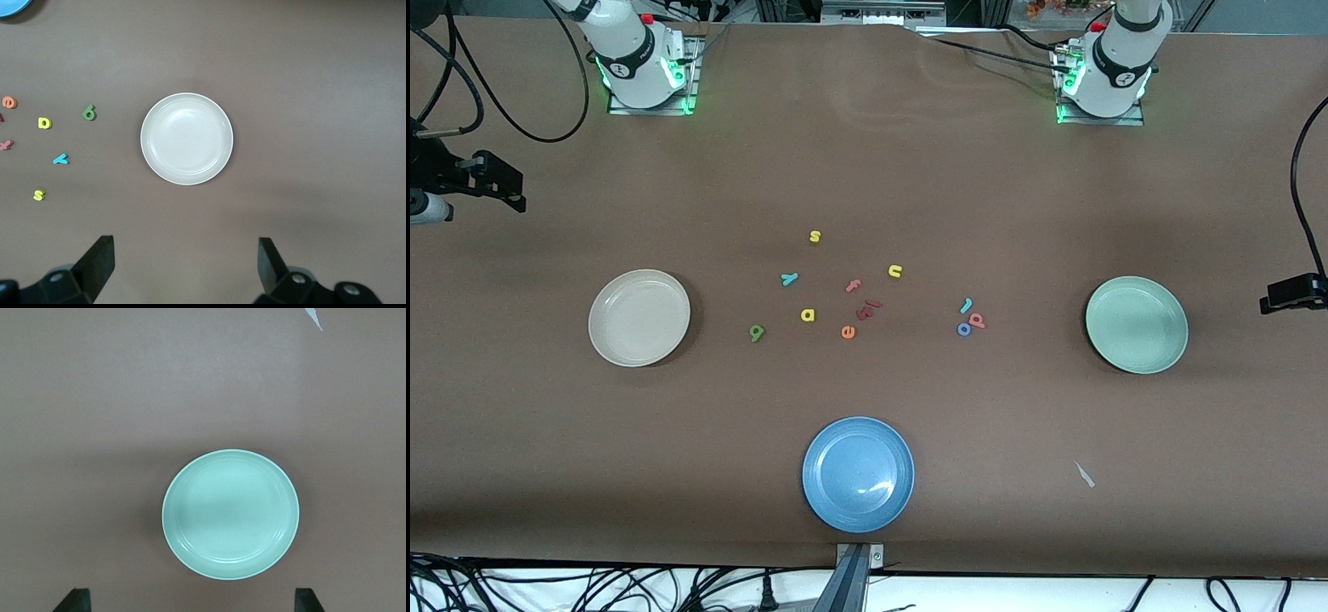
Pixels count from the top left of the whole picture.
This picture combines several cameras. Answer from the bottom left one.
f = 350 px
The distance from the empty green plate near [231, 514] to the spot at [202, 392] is 18.4 cm.
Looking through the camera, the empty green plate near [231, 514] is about 51.7 cm away.
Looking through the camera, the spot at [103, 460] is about 50.1 cm away.
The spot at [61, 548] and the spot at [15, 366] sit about 26.8 cm from each other.
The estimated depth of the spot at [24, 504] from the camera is 51.0 cm.
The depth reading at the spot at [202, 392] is 48.7 cm.
